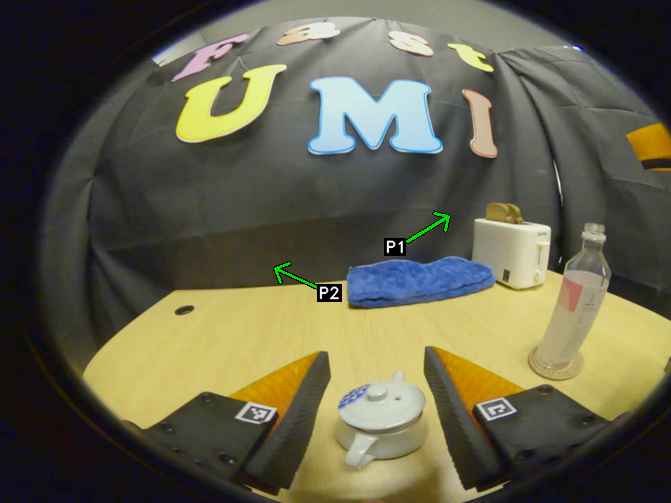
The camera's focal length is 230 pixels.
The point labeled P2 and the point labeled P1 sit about 513mm from each other.
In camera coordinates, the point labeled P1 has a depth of 576mm.
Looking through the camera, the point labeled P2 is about 589mm away.
